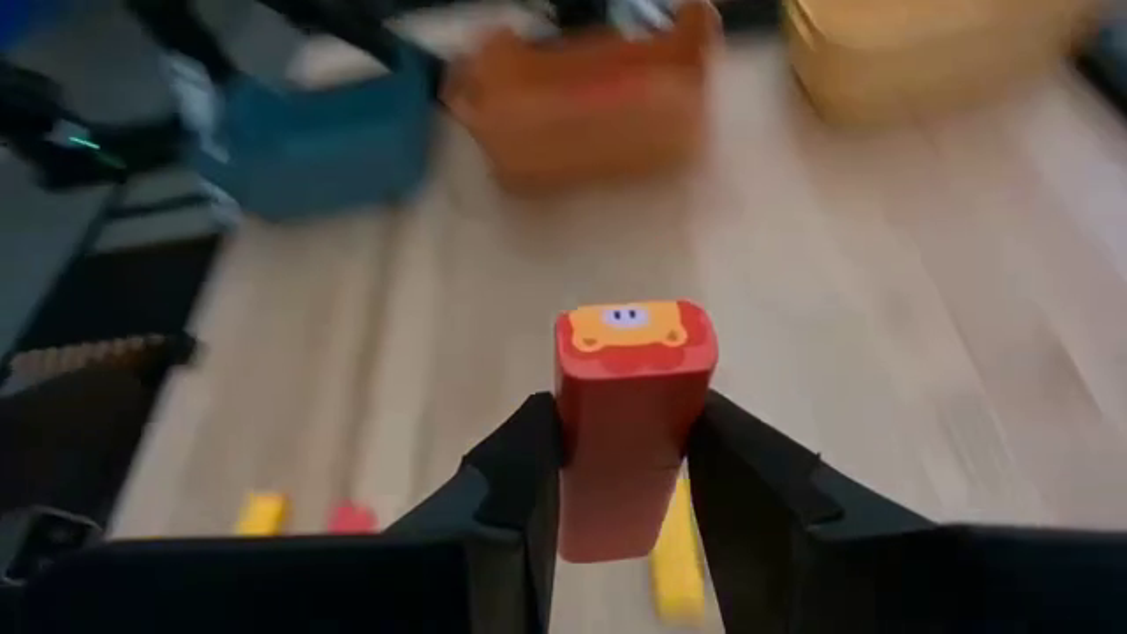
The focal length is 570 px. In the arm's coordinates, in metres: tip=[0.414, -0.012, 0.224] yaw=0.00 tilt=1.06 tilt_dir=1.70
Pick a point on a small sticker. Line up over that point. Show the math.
Small sticker: at (629, 330)
Where the gripper would land: (621, 417)
Offset right in the image: about 0.006 m
Offset up in the image: about 0.001 m
Image right, in the arm's axes = (cos(yaw), sin(yaw)) = (cos(0.00), sin(0.00)) = (1.000, 0.000)
Image up, in the arm's axes = (-sin(yaw), cos(yaw)) = (0.000, 1.000)
Move = offset right * image right + offset up * image up = 0.006 * (1.000, 0.000) + 0.001 * (0.000, 1.000) = (0.006, 0.001) m
Target = tip + move = (0.414, -0.012) + (0.006, 0.001) = (0.420, -0.011) m
Distance to move = sqrt(0.006^2 + 0.001^2) = 0.006 m
Already lined up (within 0.02 m)? 0.006 < 0.02, so yes
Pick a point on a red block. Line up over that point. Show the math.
Red block: at (636, 423)
Where the gripper would land: (621, 417)
Offset right in the image: about 0.004 m
Offset up in the image: about -0.009 m
Image right, in the arm's axes = (cos(yaw), sin(yaw)) = (cos(0.00), sin(0.00)) = (1.000, 0.000)
Image up, in the arm's axes = (-sin(yaw), cos(yaw)) = (0.000, 1.000)
Move = offset right * image right + offset up * image up = 0.004 * (1.000, 0.000) + (-0.009) * (0.000, 1.000) = (0.004, -0.009) m
Target = tip + move = (0.414, -0.012) + (0.004, -0.009) = (0.418, -0.021) m
Distance to move = sqrt(0.004^2 + (-0.009)^2) = 0.010 m
Already lined up (within 0.02 m)? 0.010 < 0.02, so yes
